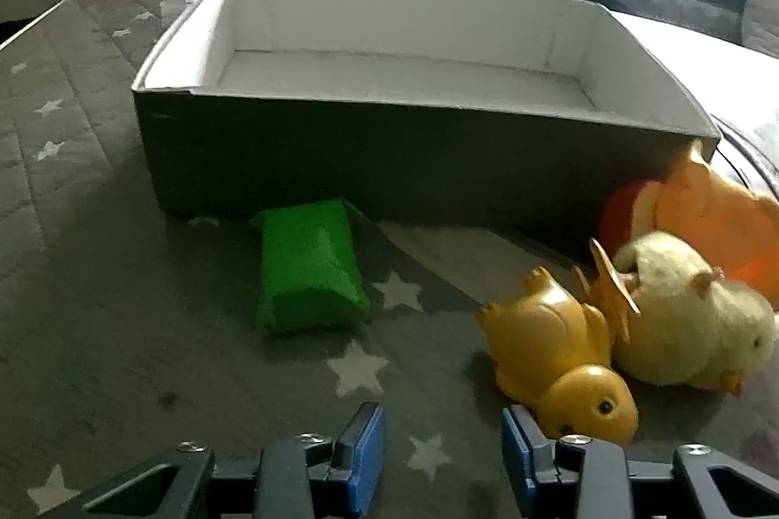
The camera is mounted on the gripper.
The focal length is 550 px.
- Considering only the image's vertical axis, to reach the toy, which way does the box near <368, 127> need to move?
- Down
- Is the toy under 2.2cm wide? Answer yes or no.
- No
